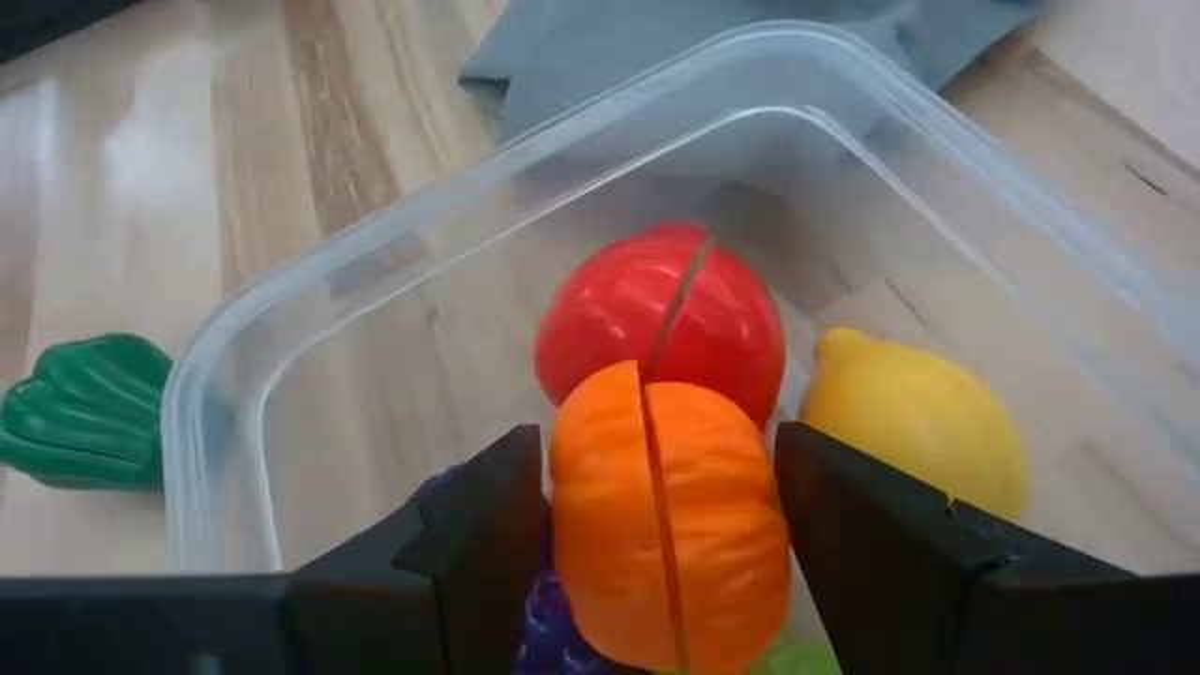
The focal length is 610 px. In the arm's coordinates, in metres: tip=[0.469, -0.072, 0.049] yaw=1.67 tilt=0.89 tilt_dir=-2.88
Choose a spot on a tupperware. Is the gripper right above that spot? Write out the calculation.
Tupperware: at (246, 357)
Going straight down, the gripper lands at: (661, 444)
Offset right in the picture ≈ -0.090 m
Offset up in the picture ≈ 0.024 m
Picture right, in the arm's axes = (cos(yaw), sin(yaw)) = (cos(1.67), sin(1.67)) = (-0.099, 0.995)
Picture up, in the arm's axes = (-sin(yaw), cos(yaw)) = (-0.995, -0.099)
Move = offset right · picture right + offset up · picture up = -0.090 · (-0.099, 0.995) + 0.024 · (-0.995, -0.099) = (-0.015, -0.092) m
New position = tip + move = (0.469, -0.072) + (-0.015, -0.092) = (0.454, -0.164) m
Distance to move = √((-0.015)² + (-0.092)²) = 0.093 m
Lined up (within 0.02 m)? 0.093 ≥ 0.02, so no
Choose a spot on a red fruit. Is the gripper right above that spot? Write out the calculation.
Red fruit: at (660, 319)
Going straight down, the gripper lands at: (661, 444)
Offset right in the picture ≈ 0.001 m
Offset up in the picture ≈ 0.029 m
Picture right, in the arm's axes = (cos(yaw), sin(yaw)) = (cos(1.67), sin(1.67)) = (-0.099, 0.995)
Picture up, in the arm's axes = (-sin(yaw), cos(yaw)) = (-0.995, -0.099)
Move = offset right · picture right + offset up · picture up = 0.001 · (-0.099, 0.995) + 0.029 · (-0.995, -0.099) = (-0.029, -0.002) m
New position = tip + move = (0.469, -0.072) + (-0.029, -0.002) = (0.440, -0.074) m
Distance to move = √((-0.029)² + (-0.002)²) = 0.029 m
Lined up (within 0.02 m)? 0.029 ≥ 0.02, so no
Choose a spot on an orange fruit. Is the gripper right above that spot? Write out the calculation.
Orange fruit: at (670, 525)
Going straight down, the gripper lands at: (661, 444)
Offset right in the picture ≈ 0.002 m
Offset up in the picture ≈ -0.017 m
Picture right, in the arm's axes = (cos(yaw), sin(yaw)) = (cos(1.67), sin(1.67)) = (-0.099, 0.995)
Picture up, in the arm's axes = (-sin(yaw), cos(yaw)) = (-0.995, -0.099)
Move = offset right · picture right + offset up · picture up = 0.002 · (-0.099, 0.995) + (-0.017) · (-0.995, -0.099) = (0.017, 0.004) m
New position = tip + move = (0.469, -0.072) + (0.017, 0.004) = (0.486, -0.068) m
Distance to move = √(0.017² + 0.004²) = 0.017 m
Lined up (within 0.02 m)? 0.017 < 0.02, so yes
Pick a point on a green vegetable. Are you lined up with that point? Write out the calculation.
Green vegetable: at (85, 411)
Going straight down, the gripper lands at: (661, 444)
Offset right in the picture ≈ -0.170 m
Offset up in the picture ≈ 0.030 m
Picture right, in the arm's axes = (cos(yaw), sin(yaw)) = (cos(1.67), sin(1.67)) = (-0.099, 0.995)
Picture up, in the arm's axes = (-sin(yaw), cos(yaw)) = (-0.995, -0.099)
Move = offset right · picture right + offset up · picture up = -0.170 · (-0.099, 0.995) + 0.030 · (-0.995, -0.099) = (-0.013, -0.172) m
New position = tip + move = (0.469, -0.072) + (-0.013, -0.172) = (0.456, -0.244) m
Distance to move = √((-0.013)² + (-0.172)²) = 0.172 m
Lined up (within 0.02 m)? 0.172 ≥ 0.02, so no
